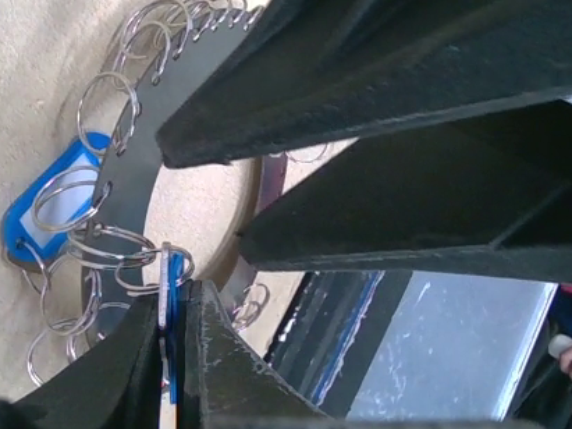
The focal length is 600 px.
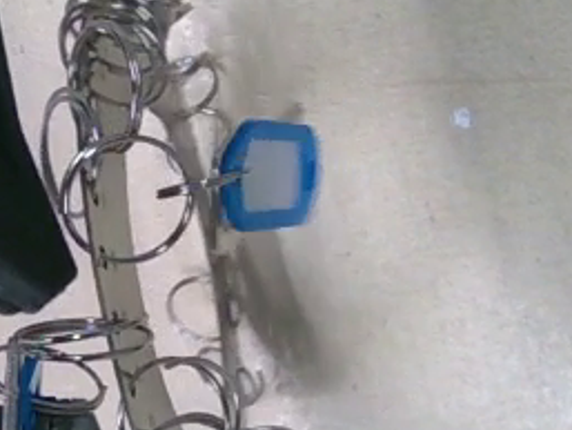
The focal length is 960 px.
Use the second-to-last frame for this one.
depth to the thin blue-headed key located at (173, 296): 12.7 centimetres
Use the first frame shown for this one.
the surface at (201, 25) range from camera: 20.7 centimetres
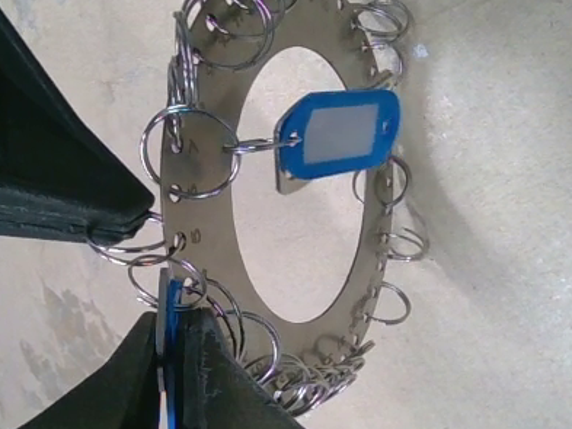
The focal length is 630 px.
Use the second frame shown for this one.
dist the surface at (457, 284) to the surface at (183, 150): 8.8 centimetres
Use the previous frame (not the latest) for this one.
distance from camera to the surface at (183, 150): 29.4 centimetres
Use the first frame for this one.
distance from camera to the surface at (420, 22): 10.0 centimetres
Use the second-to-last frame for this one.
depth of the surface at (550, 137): 26.6 centimetres
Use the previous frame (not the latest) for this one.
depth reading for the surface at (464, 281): 27.7 centimetres
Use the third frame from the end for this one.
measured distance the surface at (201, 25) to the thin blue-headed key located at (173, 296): 11.7 centimetres
